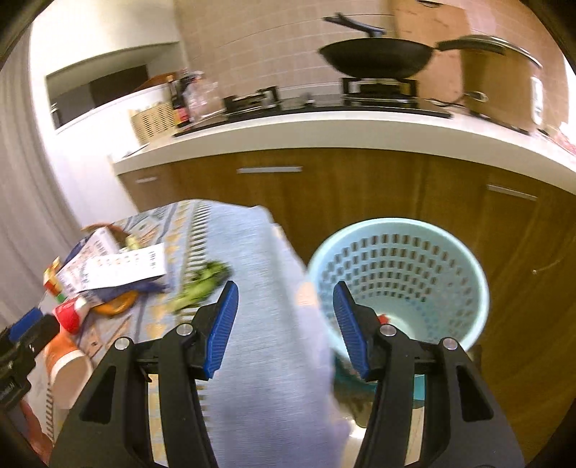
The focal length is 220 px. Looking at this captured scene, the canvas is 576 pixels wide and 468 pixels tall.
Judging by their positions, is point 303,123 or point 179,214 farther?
point 179,214

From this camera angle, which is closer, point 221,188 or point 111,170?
point 221,188

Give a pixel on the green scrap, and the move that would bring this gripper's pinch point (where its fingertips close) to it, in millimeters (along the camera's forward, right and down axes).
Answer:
[202,284], offset (102, -97, 20)

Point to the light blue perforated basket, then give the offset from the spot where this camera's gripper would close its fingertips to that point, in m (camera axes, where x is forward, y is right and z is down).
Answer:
[414,259], offset (0.243, 0.242, 0.012)

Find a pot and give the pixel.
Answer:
(500, 79)

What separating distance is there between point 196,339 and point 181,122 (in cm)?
103.5

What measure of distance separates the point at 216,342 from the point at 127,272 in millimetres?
208

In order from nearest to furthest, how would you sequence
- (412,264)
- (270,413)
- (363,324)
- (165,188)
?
1. (363,324)
2. (270,413)
3. (412,264)
4. (165,188)

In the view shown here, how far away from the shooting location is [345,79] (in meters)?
0.51

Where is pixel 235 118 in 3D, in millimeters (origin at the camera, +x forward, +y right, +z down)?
(473, -124, -279)

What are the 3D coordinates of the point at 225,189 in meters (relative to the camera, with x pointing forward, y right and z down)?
(0.526, -0.152, -0.110)

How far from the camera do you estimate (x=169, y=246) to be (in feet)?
1.01

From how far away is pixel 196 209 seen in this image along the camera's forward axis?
379 mm

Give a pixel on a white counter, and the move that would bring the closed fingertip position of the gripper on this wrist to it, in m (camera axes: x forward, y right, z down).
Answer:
[324,130], offset (0.204, 0.060, -0.208)

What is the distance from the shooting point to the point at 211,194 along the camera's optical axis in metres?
0.56

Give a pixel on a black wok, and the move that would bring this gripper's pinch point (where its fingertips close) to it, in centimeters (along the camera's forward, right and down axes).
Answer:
(374, 58), offset (21.7, 19.3, -42.7)

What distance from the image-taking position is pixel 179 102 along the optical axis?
792 millimetres

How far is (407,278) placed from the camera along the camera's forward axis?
40.5cm

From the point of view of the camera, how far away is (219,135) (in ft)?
1.36

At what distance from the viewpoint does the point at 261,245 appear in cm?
28.1

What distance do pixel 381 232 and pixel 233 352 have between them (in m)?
0.31

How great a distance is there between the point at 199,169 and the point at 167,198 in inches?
8.80
